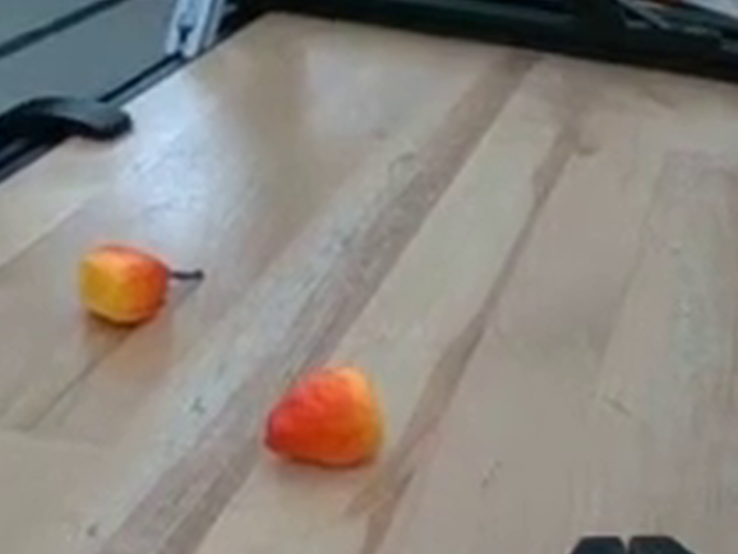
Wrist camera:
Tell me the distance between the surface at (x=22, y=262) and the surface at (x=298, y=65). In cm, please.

27.4 cm

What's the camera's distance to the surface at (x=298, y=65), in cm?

69.4 cm

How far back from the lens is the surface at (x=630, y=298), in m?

0.458 m

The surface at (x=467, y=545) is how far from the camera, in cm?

32.2 cm

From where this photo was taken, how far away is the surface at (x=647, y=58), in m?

0.722 m

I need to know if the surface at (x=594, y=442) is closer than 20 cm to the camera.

no

